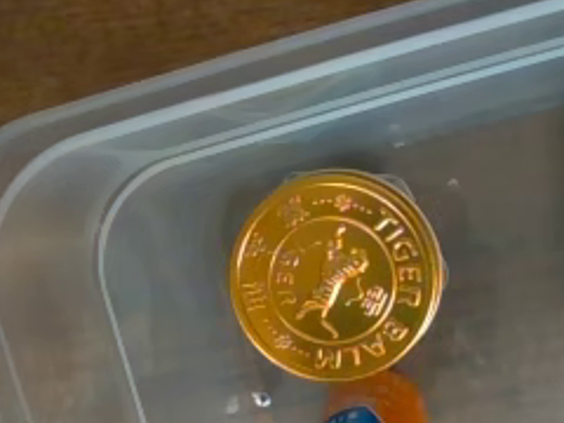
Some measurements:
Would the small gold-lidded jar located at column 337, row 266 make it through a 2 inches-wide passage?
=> Yes.
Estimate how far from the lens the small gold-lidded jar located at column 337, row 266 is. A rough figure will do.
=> 6 inches.
